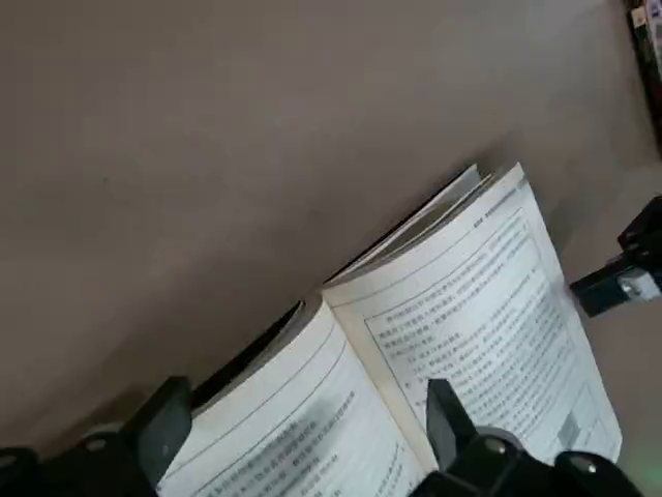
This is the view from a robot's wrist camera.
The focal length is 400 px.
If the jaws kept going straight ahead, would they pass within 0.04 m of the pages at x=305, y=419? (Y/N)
Y.

